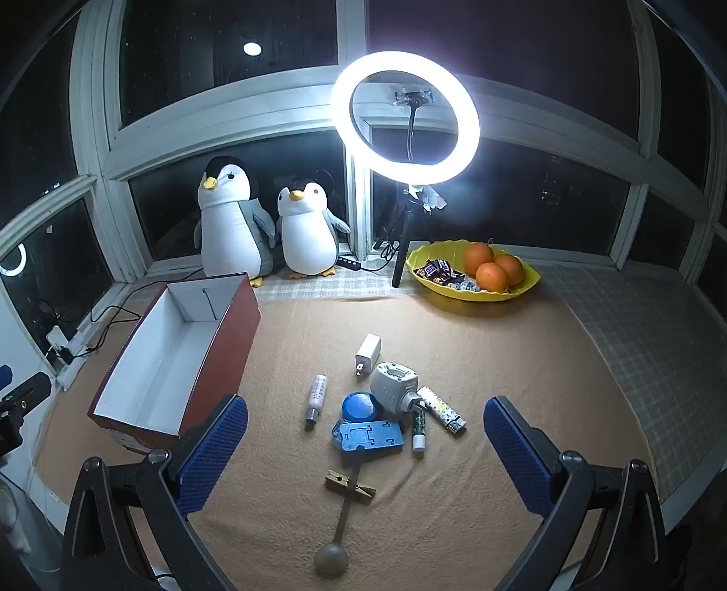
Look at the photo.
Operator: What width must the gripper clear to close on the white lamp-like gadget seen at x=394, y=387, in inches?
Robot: Approx. 3 inches
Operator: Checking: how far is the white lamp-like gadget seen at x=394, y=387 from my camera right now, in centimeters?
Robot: Approx. 34 centimeters
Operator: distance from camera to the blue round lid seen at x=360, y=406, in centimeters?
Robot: Approx. 36 centimeters
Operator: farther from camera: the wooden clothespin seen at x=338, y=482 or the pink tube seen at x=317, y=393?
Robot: The pink tube
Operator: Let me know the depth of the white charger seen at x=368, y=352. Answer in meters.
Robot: Approx. 0.41 meters
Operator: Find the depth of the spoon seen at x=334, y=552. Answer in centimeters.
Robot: Approx. 21 centimeters
